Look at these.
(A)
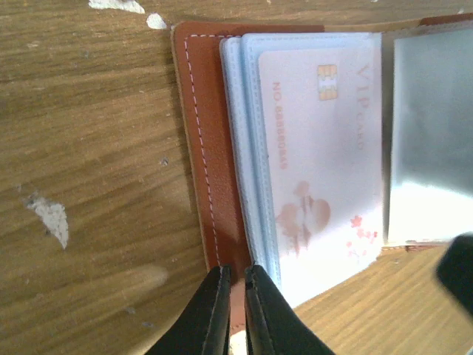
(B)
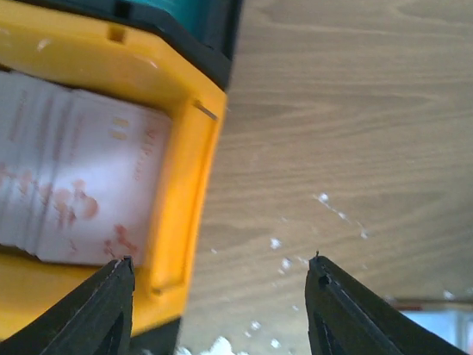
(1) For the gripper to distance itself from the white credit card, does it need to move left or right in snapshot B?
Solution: Right.
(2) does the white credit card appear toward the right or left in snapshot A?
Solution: Right.
